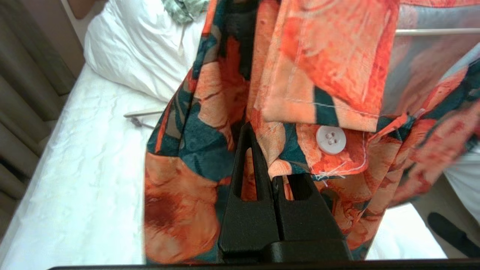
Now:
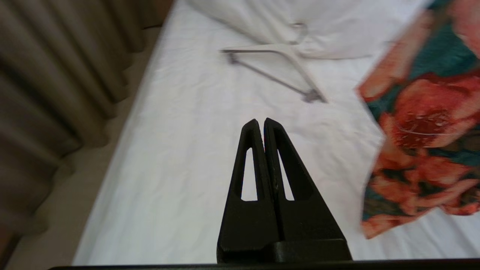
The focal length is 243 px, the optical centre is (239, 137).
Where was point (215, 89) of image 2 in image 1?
[118, 157]
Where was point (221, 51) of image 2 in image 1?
[125, 116]
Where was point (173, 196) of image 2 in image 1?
out of view
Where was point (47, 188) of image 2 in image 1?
out of view
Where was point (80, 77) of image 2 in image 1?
out of view
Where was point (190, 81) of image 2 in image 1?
[92, 152]
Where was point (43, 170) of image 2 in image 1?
out of view
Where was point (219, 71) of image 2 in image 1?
[124, 137]
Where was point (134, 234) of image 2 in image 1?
out of view
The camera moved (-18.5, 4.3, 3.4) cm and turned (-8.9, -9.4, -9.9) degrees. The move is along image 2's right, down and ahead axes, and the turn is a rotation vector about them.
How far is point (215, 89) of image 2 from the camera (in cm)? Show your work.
Match in image 1: (118, 157)
Lens distortion: small
Without the rotation = (118, 157) rotated by (8.9, 9.4, 9.9) degrees = (165, 103)
Shift in x = 165 - 215 = -50 px
Pixels from centre = 165 - 239 = -74 px
Depth = (focal length · move right - pixels from centre · move ahead) / shift = (243 · (-18.5) - (-74) · 3.4) / (-50) = (-4495.5 - (-251.6)) / (-50) = -4243.9 / (-50) = 84.9 cm
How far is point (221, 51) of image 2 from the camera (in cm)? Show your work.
Match in image 1: (125, 116)
Lens distortion: small
Without the rotation = (125, 116) rotated by (8.9, 9.4, 9.9) degrees = (176, 64)
Shift in x = 176 - 221 = -45 px
Pixels from centre = 176 - 239 = -63 px
Depth = (focal length · move right - pixels from centre · move ahead) / shift = (243 · (-18.5) - (-63) · 3.4) / (-45) = (-4495.5 - (-214.2)) / (-45) = -4281.3 / (-45) = 95.1 cm
